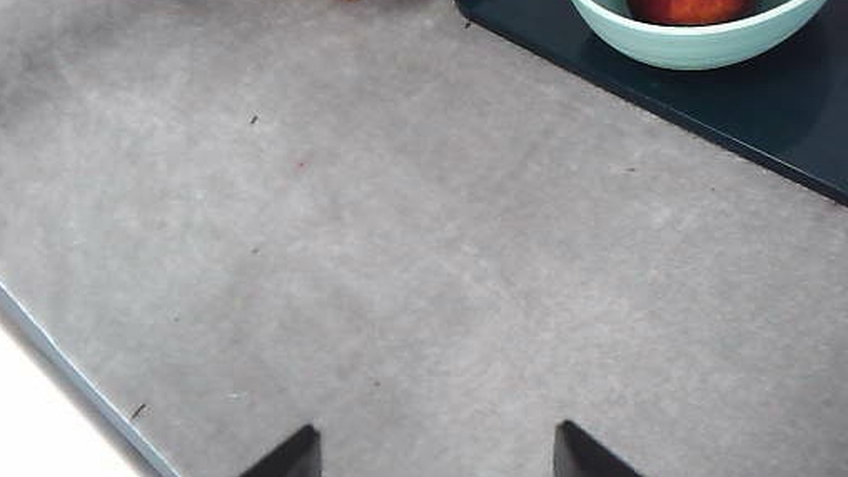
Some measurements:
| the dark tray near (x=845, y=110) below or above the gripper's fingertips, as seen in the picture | above |
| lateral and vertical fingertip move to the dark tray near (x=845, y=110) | right: 16.6 cm and up: 2.1 cm |
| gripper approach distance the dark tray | 20.4 cm |
